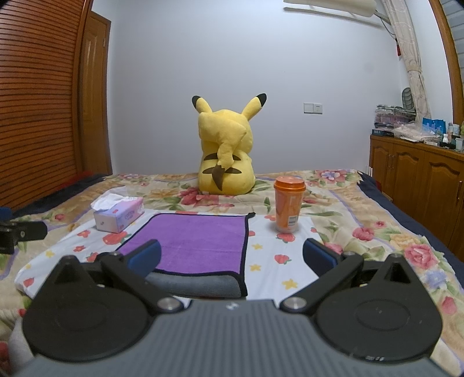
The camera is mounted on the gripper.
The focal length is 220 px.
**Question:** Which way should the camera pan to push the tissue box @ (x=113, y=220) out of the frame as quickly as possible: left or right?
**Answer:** right

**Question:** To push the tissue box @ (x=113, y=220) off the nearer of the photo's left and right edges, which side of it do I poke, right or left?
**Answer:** right

